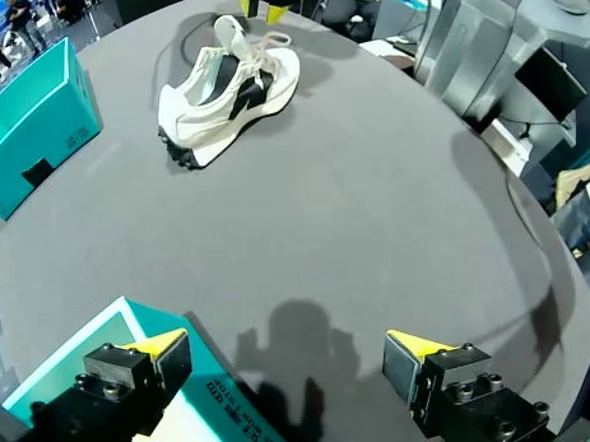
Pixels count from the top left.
Is it the case that the spot at [138, 101] lies farther from the camera than the spot at [251, 354]? True or false?
=> true
Work out how far the spot at [162, 73] is from the camera's viewpoint. Tell me briefly.
=> 18.9 in from the camera.
is the spot at [280, 378] further away than 6 in from cam
True or false?
=> true
Is the camera closer to the spot at [279, 440] than to the spot at [440, 166]? True or false?
=> true
Tell me if the spot at [430, 428] is beyond 1.7 in from the camera. True or false?
=> true
What's the 3D distance the spot at [138, 101] to the spot at [279, 440]? Tell me briefly.
=> Around 23.7 in.
Distance between the spot at [440, 166] and the spot at [280, 378] please
Tell me briefly.
=> I'd say 15.6 in.
